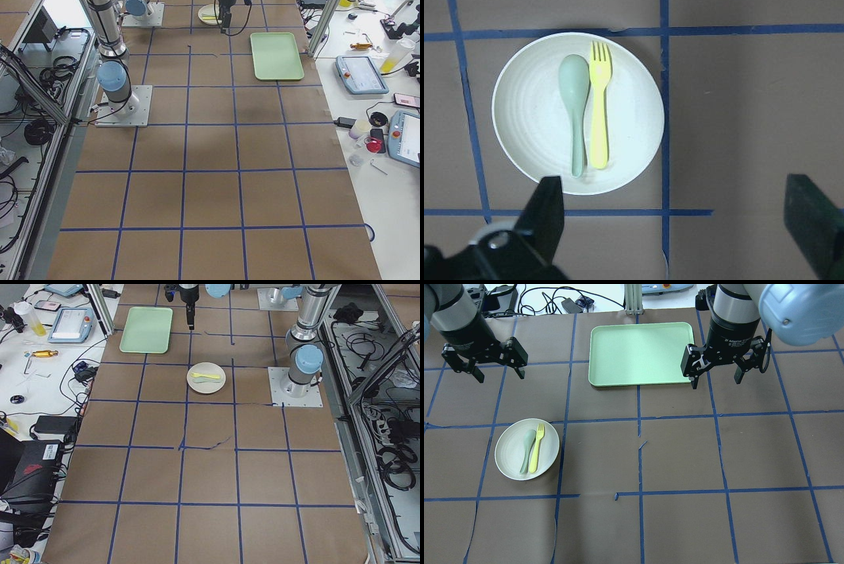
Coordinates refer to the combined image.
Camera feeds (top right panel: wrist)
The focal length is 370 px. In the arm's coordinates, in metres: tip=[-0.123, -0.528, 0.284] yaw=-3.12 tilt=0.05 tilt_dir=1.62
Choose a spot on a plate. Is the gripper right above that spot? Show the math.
Plate: at (529, 121)
Spot straight below the gripper: (661, 65)
Error right in the picture ≈ -0.164 m
Error up in the picture ≈ -0.068 m
Picture right, in the arm's axes = (cos(yaw), sin(yaw)) = (cos(-3.12), sin(-3.12)) = (-1.000, -0.022)
Picture up, in the arm's axes = (-sin(yaw), cos(yaw)) = (0.022, -1.000)
Move = error right · picture right + error up · picture up = -0.164 · (-1.000, -0.022) + (-0.068) · (0.022, -1.000) = (0.163, 0.072) m
Target = tip + move = (-0.123, -0.528) + (0.163, 0.072) = (0.040, -0.456) m
Distance to move = √(0.163² + 0.072²) = 0.178 m
Lined up (within 0.02 m)? 0.178 ≥ 0.02, so no
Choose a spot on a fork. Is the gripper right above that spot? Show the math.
Fork: at (598, 113)
Spot straight below the gripper: (661, 65)
Error right in the picture ≈ -0.075 m
Error up in the picture ≈ -0.055 m
Picture right, in the arm's axes = (cos(yaw), sin(yaw)) = (cos(-3.12), sin(-3.12)) = (-1.000, -0.022)
Picture up, in the arm's axes = (-sin(yaw), cos(yaw)) = (0.022, -1.000)
Move = error right · picture right + error up · picture up = -0.075 · (-1.000, -0.022) + (-0.055) · (0.022, -1.000) = (0.074, 0.057) m
Target = tip + move = (-0.123, -0.528) + (0.074, 0.057) = (-0.049, -0.471) m
Distance to move = √(0.074² + 0.057²) = 0.093 m
Lined up (within 0.02 m)? 0.093 ≥ 0.02, so no
